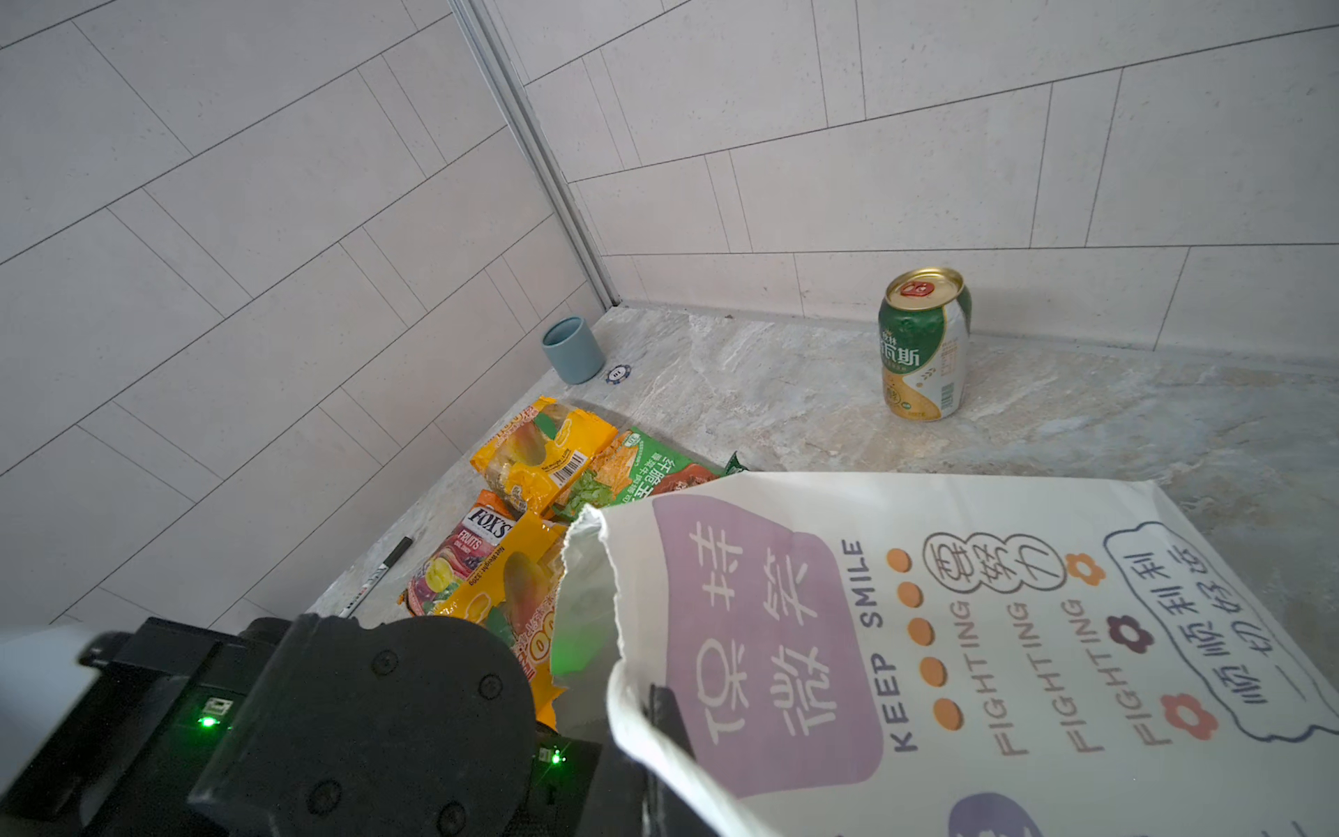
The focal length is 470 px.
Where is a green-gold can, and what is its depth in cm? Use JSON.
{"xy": [927, 300], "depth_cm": 36.3}
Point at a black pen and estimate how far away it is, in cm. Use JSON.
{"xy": [406, 542], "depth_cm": 63.4}
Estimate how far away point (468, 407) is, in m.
0.794
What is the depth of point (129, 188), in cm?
49.6
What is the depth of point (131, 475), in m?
0.551
